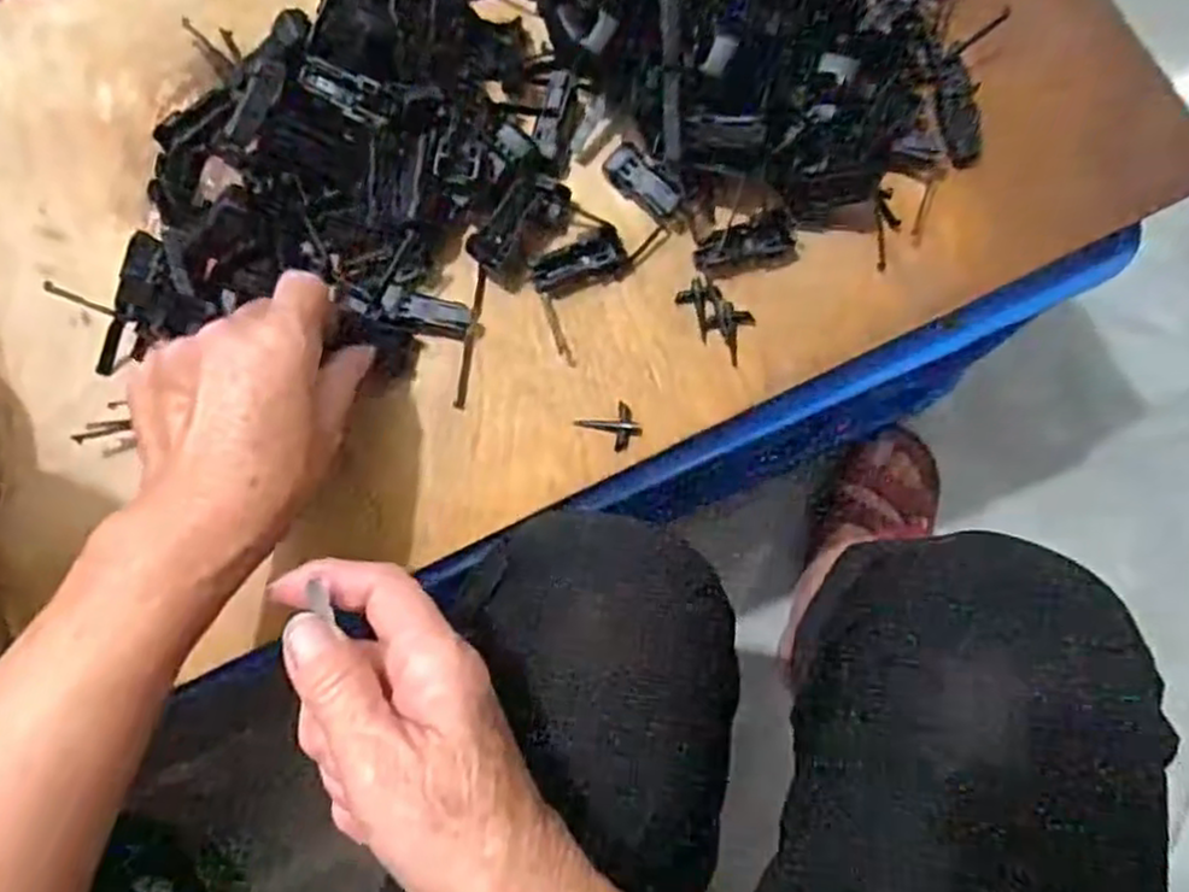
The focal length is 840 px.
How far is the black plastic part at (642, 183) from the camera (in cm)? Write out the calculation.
Edge pixels: (609, 155), (680, 209)
True size ≈ 4.6 cm
Apparent size = sqrt((680 - 609)^2 + (209 - 155)^2) = 89 px
Distance = focal length * true size / apparent size = 840 * 4.6 / 89 = 43.4 cm
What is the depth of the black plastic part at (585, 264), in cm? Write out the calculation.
Edge pixels: (535, 289), (622, 242)
True size ≈ 5.0 cm
Apparent size = sqrt((622 - 535)^2 + (289 - 242)^2) = 99 px
Distance = focal length * true size / apparent size = 840 * 5.0 / 99 = 42.4 cm
